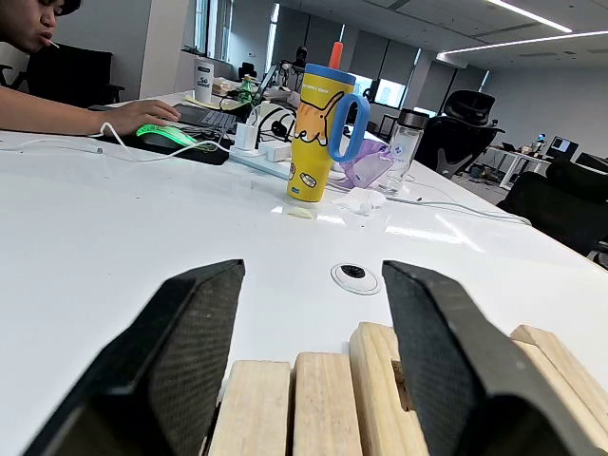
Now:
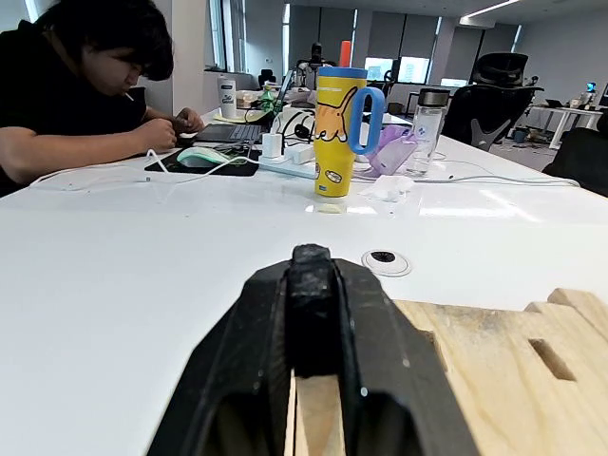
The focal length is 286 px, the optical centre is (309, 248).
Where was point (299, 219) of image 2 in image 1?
[265, 220]
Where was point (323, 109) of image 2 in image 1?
[306, 108]
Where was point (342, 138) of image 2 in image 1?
[322, 141]
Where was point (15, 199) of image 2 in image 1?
out of view
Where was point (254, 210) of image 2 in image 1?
[218, 203]
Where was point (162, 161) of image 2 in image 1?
[119, 134]
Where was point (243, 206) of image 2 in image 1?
[207, 197]
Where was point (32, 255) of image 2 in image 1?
out of view
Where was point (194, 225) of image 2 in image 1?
[145, 210]
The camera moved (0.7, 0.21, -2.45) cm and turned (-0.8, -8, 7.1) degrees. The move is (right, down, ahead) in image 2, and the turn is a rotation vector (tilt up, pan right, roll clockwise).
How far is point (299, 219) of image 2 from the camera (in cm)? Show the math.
Same point in image 1: (265, 220)
Lens distortion: small
Without the rotation = (265, 220) rotated by (0.8, 8, -7.1) degrees = (302, 219)
Shift in x = 302 - 299 = 3 px, too small to triangulate
Estimated depth ≈ 39.7 cm
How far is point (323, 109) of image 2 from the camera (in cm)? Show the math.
Same point in image 1: (306, 108)
Lens distortion: small
Without the rotation = (306, 108) rotated by (0.8, 8, -7.1) degrees = (328, 101)
Shift in y = 101 - 109 = -8 px, too small to triangulate
Estimated depth ≈ 43.8 cm
